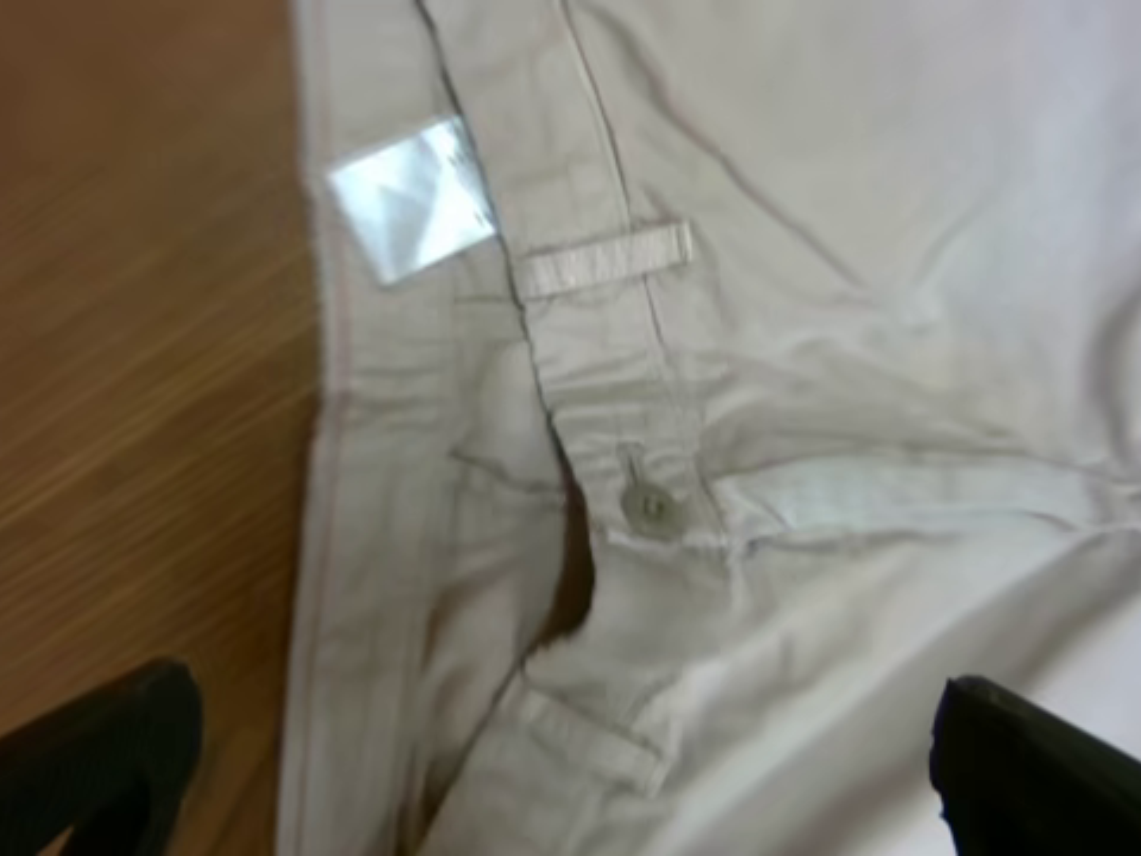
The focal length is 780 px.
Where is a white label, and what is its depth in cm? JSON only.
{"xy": [414, 196], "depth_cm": 24.0}
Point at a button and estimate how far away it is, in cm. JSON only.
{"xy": [645, 505], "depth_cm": 25.2}
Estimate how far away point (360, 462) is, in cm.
24.4
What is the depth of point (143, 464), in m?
0.238
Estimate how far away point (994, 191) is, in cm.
25.5
